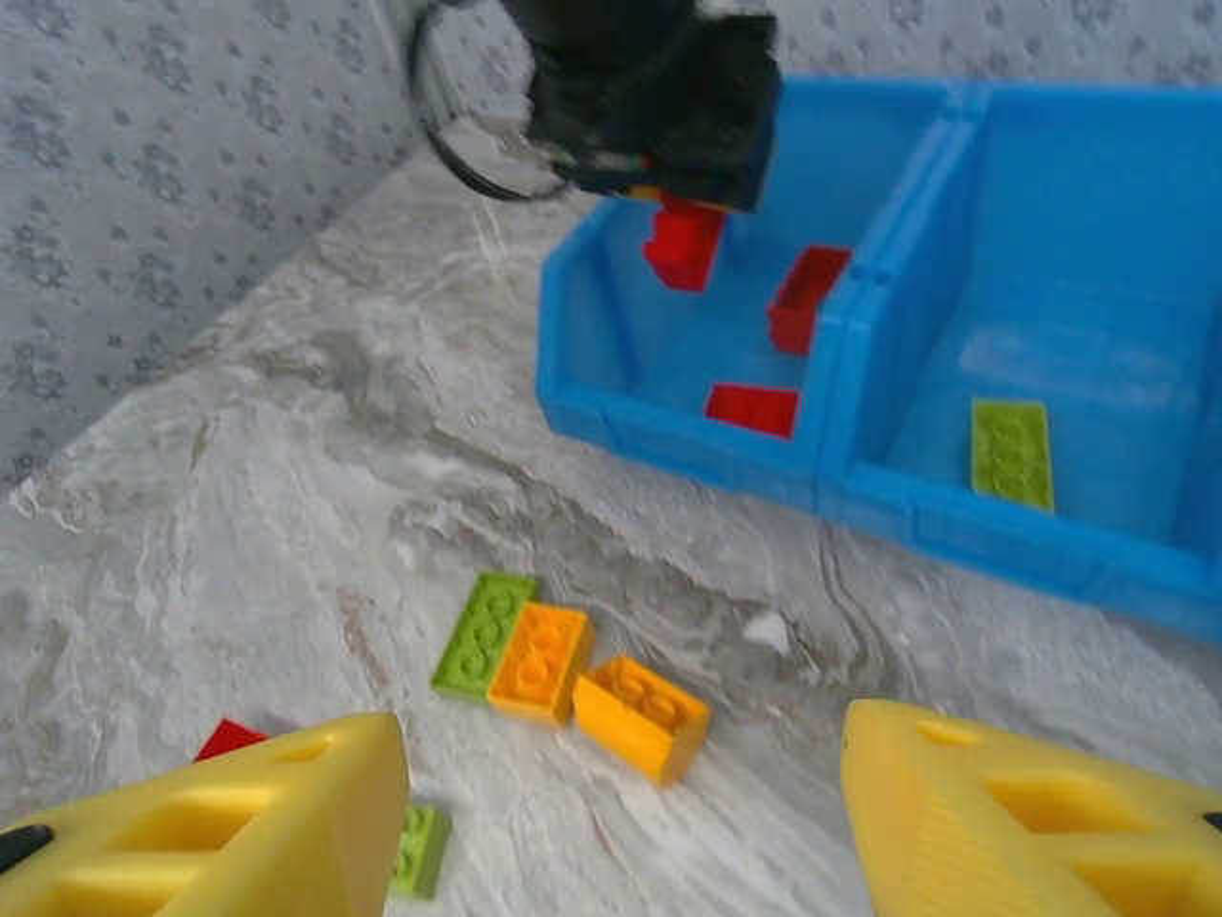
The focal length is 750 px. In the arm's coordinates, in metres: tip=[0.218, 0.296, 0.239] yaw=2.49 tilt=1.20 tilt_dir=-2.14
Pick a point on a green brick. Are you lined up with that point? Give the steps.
Green brick: at (485, 631)
Where the gripper would land if lowered straight down: below the picture
Offset right in the picture ≈ -0.111 m
Offset up in the picture ≈ 0.148 m
Picture right, in the arm's axes = (cos(yaw), sin(yaw)) = (cos(2.49), sin(2.49)) = (-0.795, 0.606)
Picture up, in the arm's axes = (-sin(yaw), cos(yaw)) = (-0.606, -0.795)
Move = offset right × picture right + offset up × picture up = -0.111 × (-0.795, 0.606) + 0.148 × (-0.606, -0.795) = (-0.001, -0.185) m
Goal = tip + move = (0.218, 0.296) + (-0.001, -0.185) = (0.217, 0.111) m
Length of the move = √((-0.001)² + (-0.185)²) = 0.185 m
Lined up (within 0.02 m)? 0.185 ≥ 0.02, so no
